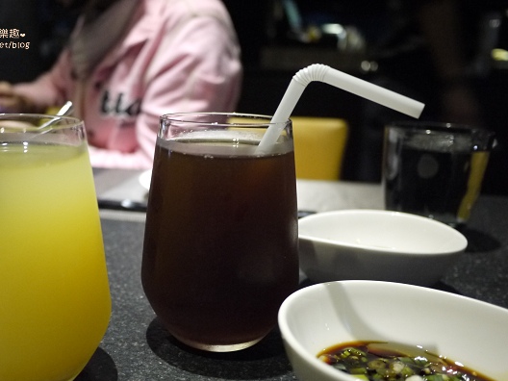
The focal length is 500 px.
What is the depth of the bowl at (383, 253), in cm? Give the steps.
Opposite edges: (298, 243), (465, 249)
True size ≈ 11.3 cm
Size in pixels = √((465 - 298)² + (249 - 243)²) = 167 px
Depth = focal length × true size / size in pixels = 500 × 11.3 / 167 = 33.8 cm
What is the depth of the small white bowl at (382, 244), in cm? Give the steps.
Opposite edges: (298, 243), (466, 249)
True size ≈ 11.3 cm
Size in pixels = √((466 - 298)² + (249 - 243)²) = 168 px
Depth = focal length × true size / size in pixels = 500 × 11.3 / 168 = 33.6 cm
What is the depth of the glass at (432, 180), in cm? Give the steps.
Opposite edges: (383, 141), (496, 141)
True size ≈ 11.1 cm
Size in pixels = 496 - 383 = 113 px
Depth = focal length × true size / size in pixels = 500 × 11.1 / 113 = 49.1 cm
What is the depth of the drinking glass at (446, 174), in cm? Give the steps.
Opposite edges: (383, 143), (496, 143)
True size ≈ 11.1 cm
Size in pixels = 496 - 383 = 113 px
Depth = focal length × true size / size in pixels = 500 × 11.1 / 113 = 49.1 cm
